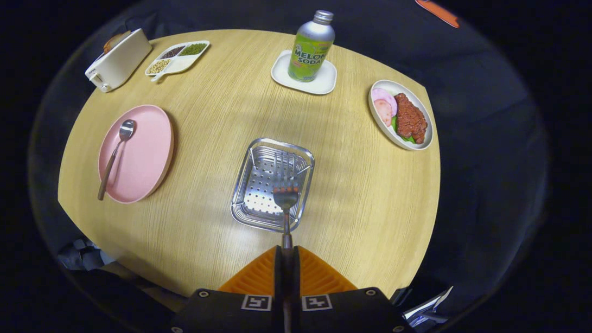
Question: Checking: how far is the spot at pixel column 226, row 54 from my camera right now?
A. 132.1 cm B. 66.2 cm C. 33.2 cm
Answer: C. 33.2 cm

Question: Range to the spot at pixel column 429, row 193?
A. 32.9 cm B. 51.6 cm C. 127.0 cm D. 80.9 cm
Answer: A. 32.9 cm

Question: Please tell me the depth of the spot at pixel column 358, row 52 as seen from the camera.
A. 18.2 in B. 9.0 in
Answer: A. 18.2 in

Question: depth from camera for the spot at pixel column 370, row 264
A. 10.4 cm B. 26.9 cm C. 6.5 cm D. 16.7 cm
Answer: B. 26.9 cm

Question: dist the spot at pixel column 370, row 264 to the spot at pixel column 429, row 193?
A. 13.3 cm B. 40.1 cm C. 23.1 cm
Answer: C. 23.1 cm

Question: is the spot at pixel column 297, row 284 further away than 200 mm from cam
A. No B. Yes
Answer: A. No

